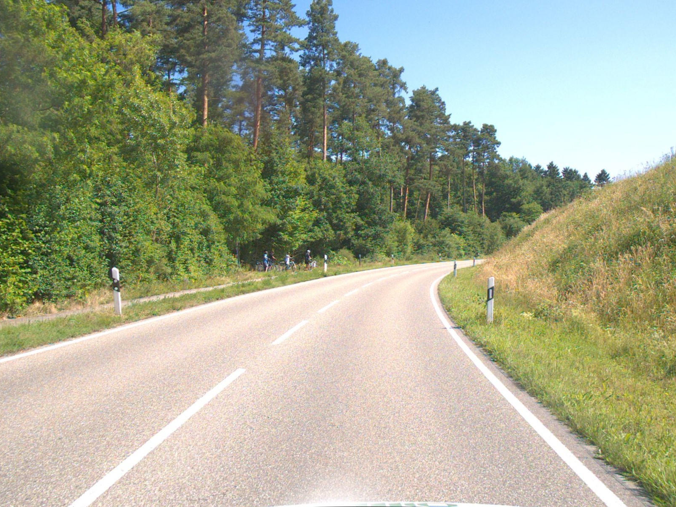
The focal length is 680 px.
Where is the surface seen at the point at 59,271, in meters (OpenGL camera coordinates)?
(-7.77, -0.48, -19.43)

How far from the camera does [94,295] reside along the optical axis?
21.8 metres

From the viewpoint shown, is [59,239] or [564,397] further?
[59,239]

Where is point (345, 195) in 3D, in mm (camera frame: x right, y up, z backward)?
(734, 5528, -68304)

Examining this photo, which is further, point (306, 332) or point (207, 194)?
point (207, 194)

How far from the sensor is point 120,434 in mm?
5636

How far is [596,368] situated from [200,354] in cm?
537

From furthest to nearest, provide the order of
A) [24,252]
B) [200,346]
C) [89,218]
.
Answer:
1. [89,218]
2. [24,252]
3. [200,346]

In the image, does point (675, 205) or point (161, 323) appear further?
point (675, 205)

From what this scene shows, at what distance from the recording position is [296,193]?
190 ft

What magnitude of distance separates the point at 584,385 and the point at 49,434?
5300 millimetres

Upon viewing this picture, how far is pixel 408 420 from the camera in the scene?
6.21 meters

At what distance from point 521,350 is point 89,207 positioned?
1578cm

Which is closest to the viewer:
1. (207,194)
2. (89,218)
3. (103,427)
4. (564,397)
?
(103,427)

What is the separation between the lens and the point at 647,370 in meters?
8.40

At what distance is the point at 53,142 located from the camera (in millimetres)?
16093

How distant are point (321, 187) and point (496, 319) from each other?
55.3 metres

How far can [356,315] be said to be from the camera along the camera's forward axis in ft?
52.4

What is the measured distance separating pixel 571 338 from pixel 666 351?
8.42 ft

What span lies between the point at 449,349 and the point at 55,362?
18.6 ft

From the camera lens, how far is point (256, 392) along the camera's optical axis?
7305mm

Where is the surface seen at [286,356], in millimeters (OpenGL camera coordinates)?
(-728, -1392, -9679)

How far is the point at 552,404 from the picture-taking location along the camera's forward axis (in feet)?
22.4
